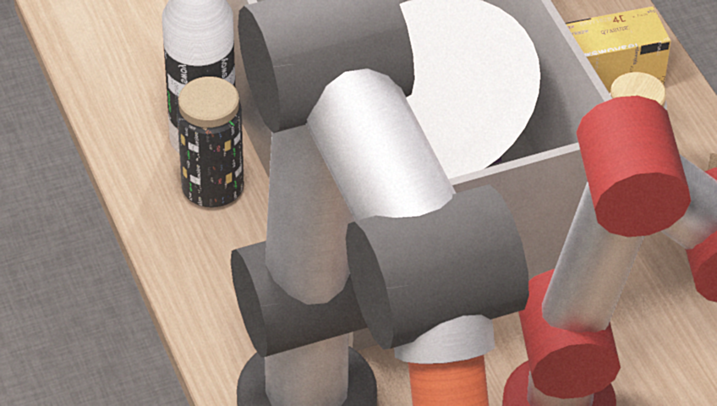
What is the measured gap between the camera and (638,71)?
2725 millimetres

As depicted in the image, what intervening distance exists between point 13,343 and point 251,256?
1449 mm

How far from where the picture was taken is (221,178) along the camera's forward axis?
8.497 feet

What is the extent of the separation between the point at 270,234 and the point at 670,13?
2060mm

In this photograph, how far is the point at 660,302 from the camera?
2.55 metres

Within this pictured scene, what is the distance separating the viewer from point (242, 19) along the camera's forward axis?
199.9 cm

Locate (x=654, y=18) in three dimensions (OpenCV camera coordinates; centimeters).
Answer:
(33.5, -20.9, 272.4)

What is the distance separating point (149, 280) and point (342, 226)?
1.492 ft

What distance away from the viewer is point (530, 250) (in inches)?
97.94

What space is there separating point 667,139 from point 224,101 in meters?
0.57

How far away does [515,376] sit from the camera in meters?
2.44

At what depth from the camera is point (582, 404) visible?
2.39 metres

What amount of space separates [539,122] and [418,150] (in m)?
0.71

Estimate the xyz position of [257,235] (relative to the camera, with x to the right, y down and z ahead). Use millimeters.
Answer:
(-109, 35, 2605)

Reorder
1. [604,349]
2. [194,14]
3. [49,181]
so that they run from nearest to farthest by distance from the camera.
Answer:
1. [604,349]
2. [194,14]
3. [49,181]

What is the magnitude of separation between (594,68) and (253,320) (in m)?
0.61

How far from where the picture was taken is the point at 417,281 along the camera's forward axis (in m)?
1.90

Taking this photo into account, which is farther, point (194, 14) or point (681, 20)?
point (681, 20)

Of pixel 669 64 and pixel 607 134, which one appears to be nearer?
pixel 607 134

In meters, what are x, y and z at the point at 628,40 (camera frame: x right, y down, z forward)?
(0.303, -0.183, 2.700)

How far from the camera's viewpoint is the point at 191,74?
2.58 metres

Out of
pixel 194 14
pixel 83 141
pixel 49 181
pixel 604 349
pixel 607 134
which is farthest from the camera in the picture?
pixel 49 181
